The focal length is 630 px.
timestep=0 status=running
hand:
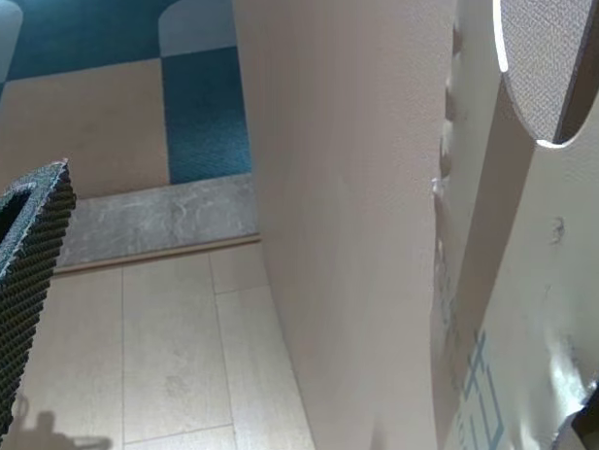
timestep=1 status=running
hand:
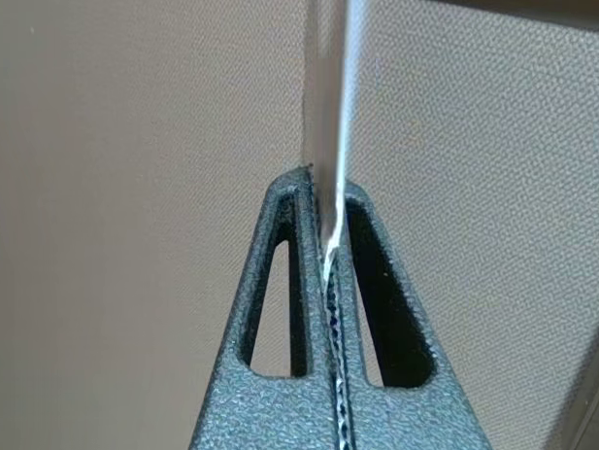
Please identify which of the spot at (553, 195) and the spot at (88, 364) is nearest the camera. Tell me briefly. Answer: The spot at (553, 195) is in front.
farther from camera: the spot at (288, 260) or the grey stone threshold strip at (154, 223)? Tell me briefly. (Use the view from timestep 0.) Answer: Looks like the grey stone threshold strip at (154, 223).
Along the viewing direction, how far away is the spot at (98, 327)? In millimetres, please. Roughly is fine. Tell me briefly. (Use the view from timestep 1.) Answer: 367 millimetres.
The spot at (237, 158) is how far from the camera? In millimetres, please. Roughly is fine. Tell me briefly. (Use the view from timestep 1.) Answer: It's about 242 millimetres away.
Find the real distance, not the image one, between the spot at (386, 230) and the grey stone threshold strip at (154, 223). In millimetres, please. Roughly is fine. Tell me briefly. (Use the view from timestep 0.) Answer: Roughly 1157 millimetres in a straight line.
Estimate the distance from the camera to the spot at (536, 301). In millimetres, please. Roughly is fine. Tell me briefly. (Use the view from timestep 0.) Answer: Its depth is about 108 millimetres.
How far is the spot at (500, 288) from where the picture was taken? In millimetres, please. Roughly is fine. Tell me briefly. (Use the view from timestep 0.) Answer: About 127 millimetres.
